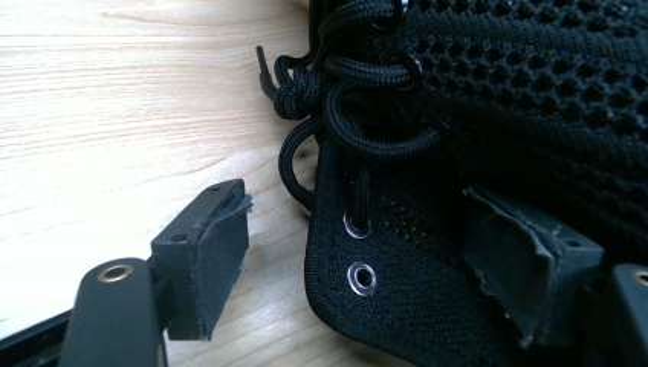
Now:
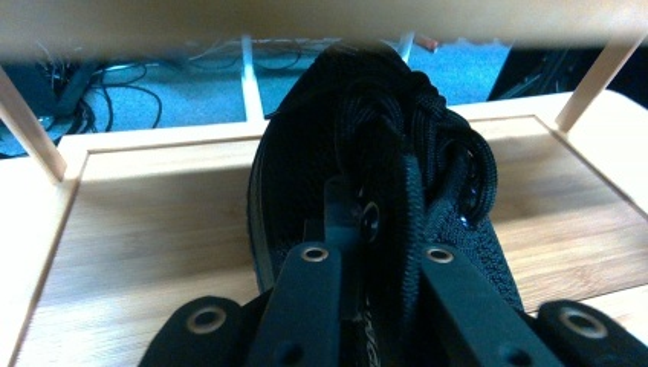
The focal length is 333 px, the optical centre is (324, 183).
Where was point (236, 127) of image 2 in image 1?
out of view
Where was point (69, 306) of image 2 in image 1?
out of view
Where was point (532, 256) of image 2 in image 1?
out of view
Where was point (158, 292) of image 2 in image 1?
out of view
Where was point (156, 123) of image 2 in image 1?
out of view
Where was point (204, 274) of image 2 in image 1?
out of view
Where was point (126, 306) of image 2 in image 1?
out of view
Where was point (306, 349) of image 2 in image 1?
on the gripper
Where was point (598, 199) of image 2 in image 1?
out of view
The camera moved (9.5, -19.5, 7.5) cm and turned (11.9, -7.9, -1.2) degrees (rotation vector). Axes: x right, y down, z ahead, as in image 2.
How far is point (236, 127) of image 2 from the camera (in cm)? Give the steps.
Match in image 1: out of view, so can't triangulate
Estimated depth ≈ 29.3 cm
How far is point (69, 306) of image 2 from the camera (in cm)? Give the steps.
Match in image 1: out of view, so can't triangulate
Estimated depth ≈ 18.1 cm
